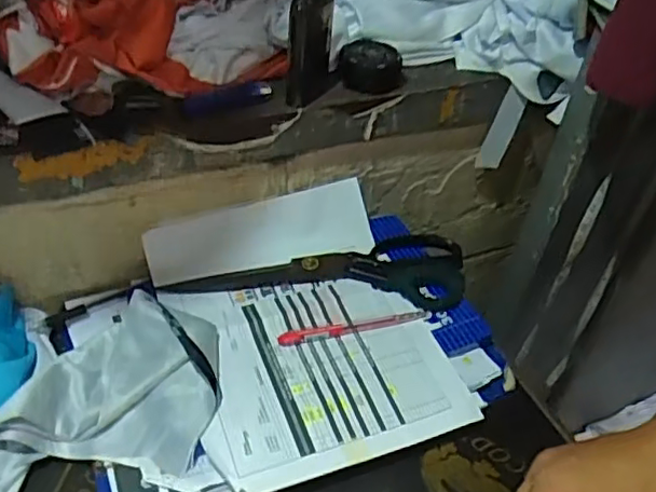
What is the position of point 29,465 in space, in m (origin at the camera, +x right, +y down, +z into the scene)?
(-0.218, 0.161, 0.479)

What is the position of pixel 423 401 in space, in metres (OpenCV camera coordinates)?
(0.078, 0.127, 0.534)

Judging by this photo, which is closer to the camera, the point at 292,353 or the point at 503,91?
the point at 292,353

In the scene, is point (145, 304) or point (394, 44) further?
point (394, 44)

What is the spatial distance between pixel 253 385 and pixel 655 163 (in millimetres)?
479

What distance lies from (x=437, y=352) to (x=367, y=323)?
0.067 m

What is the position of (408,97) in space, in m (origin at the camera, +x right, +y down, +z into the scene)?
(0.075, -0.138, 0.611)

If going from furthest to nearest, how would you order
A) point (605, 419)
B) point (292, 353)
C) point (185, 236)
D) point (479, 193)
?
1. point (605, 419)
2. point (479, 193)
3. point (185, 236)
4. point (292, 353)

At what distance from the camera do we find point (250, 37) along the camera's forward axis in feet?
1.888

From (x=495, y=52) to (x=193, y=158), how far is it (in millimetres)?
310

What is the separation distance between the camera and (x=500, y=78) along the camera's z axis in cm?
64.2

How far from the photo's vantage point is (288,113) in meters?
0.567

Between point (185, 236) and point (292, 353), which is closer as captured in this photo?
point (292, 353)

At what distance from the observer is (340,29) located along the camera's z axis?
610 millimetres

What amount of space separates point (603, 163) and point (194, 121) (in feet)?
1.313

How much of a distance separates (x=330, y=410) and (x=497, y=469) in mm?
139

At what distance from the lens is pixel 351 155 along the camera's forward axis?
0.635 m

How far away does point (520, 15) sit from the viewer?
638 millimetres

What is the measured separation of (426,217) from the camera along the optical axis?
756 millimetres

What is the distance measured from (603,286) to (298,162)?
459mm

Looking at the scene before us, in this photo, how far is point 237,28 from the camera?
0.568 meters

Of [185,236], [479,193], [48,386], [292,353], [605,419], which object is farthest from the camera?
[605,419]

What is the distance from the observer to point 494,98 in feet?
2.167
